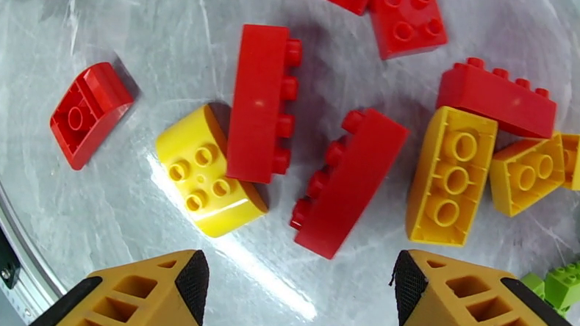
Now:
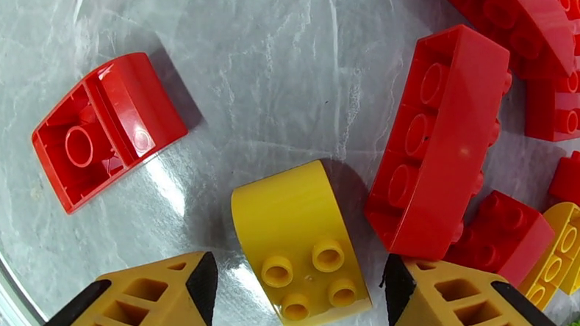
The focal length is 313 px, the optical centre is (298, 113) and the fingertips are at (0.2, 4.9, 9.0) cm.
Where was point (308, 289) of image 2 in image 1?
[197, 184]
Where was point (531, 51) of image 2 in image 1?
out of view
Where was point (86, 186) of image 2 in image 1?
[79, 141]
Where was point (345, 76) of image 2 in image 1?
[215, 49]
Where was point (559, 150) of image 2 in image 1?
[435, 66]
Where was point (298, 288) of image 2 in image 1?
[190, 183]
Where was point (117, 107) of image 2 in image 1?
[94, 92]
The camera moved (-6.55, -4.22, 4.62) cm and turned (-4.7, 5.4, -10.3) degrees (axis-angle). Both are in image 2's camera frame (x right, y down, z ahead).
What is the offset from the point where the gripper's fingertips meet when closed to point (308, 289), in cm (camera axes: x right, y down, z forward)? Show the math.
In image 1: (197, 184)
Lens distortion: too large to triangulate
Depth by eye ≈ 8.5 cm
Right of the camera ≈ 0.3 cm
Down from the camera ≈ 5.5 cm
From the fingertips = (right, down, depth) - fingertips = (0.3, 5.5, 8.5) - (0.2, 4.9, 9.0) = (0.1, 0.6, -0.5) cm
Between the fingers? yes
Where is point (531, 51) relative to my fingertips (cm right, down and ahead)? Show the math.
In image 1: out of view, so can't triangulate
Depth by eye ≈ 8.3 cm
Right of the camera ≈ 8.2 cm
Down from the camera ≈ -2.2 cm
From the fingertips = (right, down, depth) - fingertips = (8.2, -2.2, 8.3) - (0.2, 4.9, 9.0) = (8.0, -7.1, -0.7) cm
Between the fingers? no
